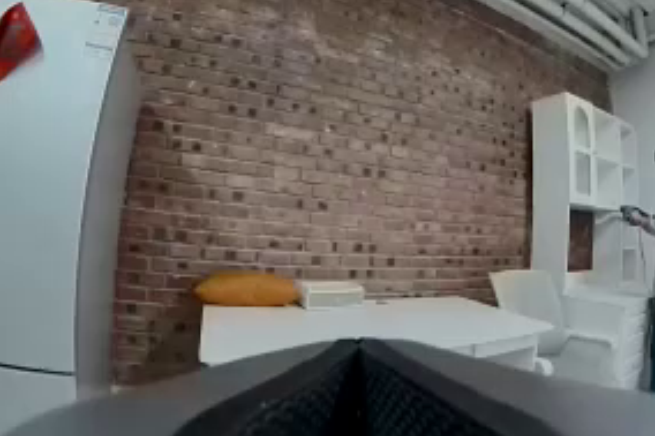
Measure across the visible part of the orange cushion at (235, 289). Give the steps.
Physical size ≈ 36.0 cm
Edge pixels: (194, 289), (296, 289)
Size in pixels = 296 - 194 = 102 px
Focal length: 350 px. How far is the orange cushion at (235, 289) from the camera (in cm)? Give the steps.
Depth = focal length * physical size / size in pixels = 350 * 36.0 / 102 = 123.5 cm
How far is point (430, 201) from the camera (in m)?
1.78
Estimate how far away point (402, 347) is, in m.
0.10
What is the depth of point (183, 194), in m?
1.26
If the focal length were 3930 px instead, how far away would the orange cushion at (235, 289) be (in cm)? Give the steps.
Depth = focal length * physical size / size in pixels = 3930 * 36.0 / 102 = 1387.1 cm
